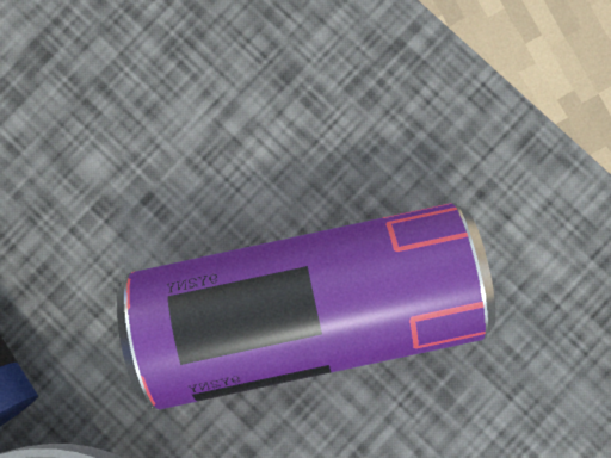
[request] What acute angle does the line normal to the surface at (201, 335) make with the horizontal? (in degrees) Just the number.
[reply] 84
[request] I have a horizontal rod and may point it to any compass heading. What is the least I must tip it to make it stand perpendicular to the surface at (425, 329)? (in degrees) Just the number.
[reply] 48
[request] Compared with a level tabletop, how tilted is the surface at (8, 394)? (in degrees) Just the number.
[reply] 62
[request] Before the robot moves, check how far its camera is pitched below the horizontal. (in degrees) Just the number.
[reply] 85
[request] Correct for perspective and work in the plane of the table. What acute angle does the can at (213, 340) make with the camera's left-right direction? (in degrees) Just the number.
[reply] 12
